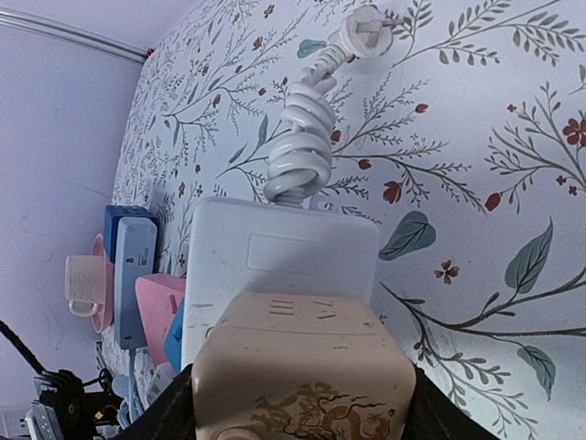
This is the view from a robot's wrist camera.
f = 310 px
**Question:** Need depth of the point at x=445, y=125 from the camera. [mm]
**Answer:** 136

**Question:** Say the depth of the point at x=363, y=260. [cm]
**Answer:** 12.6

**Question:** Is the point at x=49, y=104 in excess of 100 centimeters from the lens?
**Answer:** nope

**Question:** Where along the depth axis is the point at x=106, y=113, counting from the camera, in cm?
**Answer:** 62.4

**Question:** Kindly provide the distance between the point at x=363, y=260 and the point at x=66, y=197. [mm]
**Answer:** 714

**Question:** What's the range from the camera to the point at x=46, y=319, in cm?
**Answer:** 54.6

